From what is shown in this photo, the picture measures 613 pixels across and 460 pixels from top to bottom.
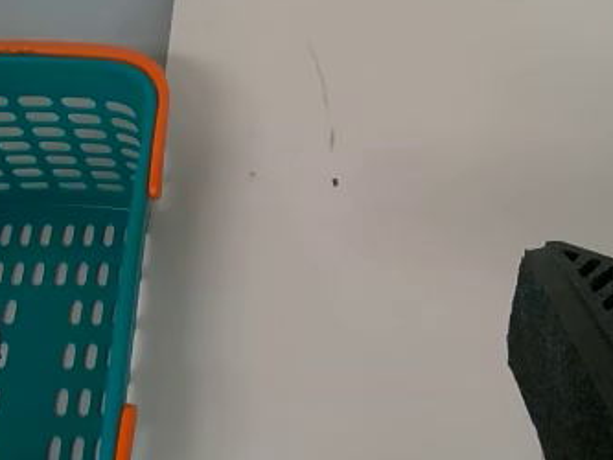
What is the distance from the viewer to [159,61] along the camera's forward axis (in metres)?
0.715

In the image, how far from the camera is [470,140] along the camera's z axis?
518 mm

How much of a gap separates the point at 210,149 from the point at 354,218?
0.114 metres

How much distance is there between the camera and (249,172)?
19.84 inches

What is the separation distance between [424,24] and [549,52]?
99 millimetres

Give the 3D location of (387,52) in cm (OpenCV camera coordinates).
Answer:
(6.3, -13.7, 55.0)

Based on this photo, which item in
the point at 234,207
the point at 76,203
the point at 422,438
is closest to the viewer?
the point at 422,438

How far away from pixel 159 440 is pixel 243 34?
0.308 m

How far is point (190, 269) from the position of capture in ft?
1.550

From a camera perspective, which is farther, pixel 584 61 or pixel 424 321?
pixel 584 61

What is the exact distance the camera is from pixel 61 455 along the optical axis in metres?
0.503

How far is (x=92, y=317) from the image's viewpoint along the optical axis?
0.589 metres

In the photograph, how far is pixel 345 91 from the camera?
1.753 feet

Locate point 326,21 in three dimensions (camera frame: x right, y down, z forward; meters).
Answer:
(0.016, -0.166, 0.562)

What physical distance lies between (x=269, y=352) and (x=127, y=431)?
0.120 m

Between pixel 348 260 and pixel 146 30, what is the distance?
0.348 m

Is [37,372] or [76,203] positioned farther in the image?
[76,203]

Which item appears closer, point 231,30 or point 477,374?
point 477,374

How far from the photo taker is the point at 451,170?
50.7 cm

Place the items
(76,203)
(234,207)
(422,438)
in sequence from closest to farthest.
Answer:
(422,438) < (234,207) < (76,203)

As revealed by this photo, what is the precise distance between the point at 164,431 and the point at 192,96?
24.0cm

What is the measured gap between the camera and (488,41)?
556 mm

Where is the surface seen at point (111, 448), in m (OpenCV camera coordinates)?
(-0.090, 0.100, 0.334)
